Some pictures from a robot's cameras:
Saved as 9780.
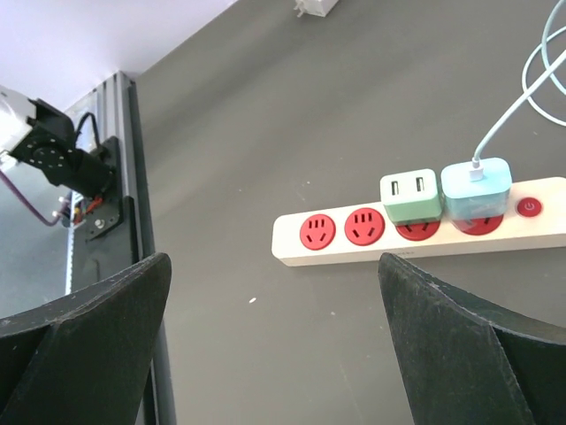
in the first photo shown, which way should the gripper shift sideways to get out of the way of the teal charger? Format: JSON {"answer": "left"}
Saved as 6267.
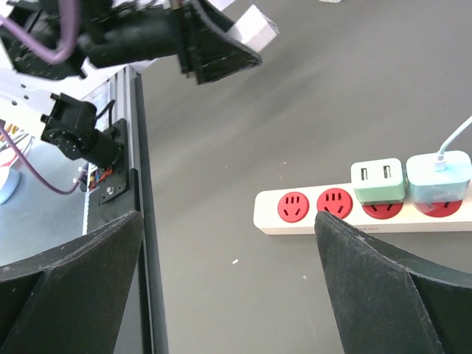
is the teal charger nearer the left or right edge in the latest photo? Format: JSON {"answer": "right"}
